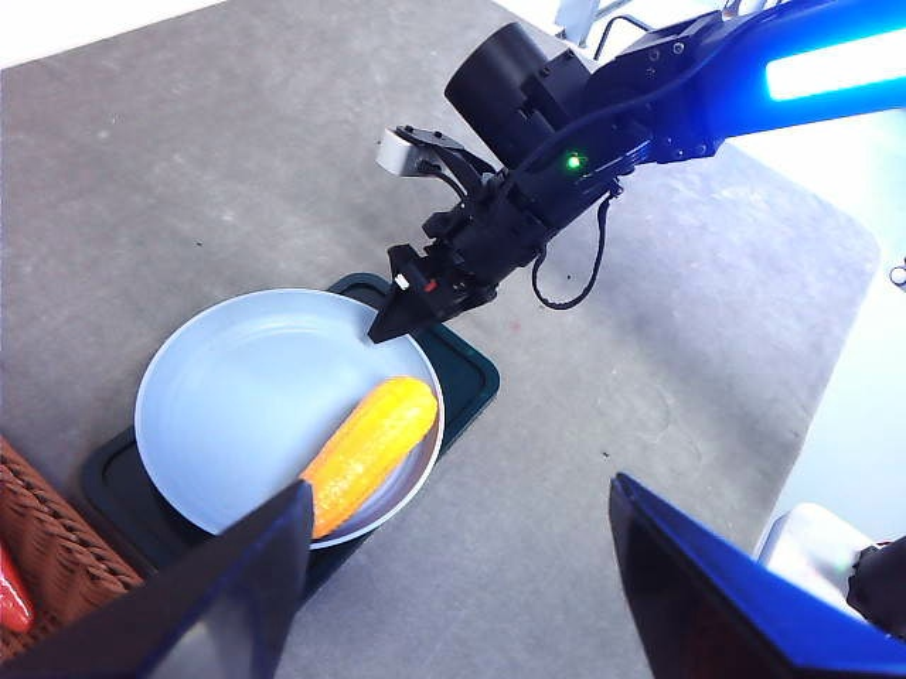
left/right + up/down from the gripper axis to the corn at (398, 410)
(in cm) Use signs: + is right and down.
(-4.6, 12.7)

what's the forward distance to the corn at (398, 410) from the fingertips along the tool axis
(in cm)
28.7

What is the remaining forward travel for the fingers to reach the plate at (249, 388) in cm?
32.5

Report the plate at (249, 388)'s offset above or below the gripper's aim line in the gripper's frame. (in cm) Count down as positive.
12.7

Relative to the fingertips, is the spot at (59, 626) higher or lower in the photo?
lower

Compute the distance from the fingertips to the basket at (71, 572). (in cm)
30.6

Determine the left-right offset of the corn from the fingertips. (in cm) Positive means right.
-4.6

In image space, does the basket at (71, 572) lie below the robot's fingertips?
yes

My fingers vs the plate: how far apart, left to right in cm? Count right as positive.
-15.8

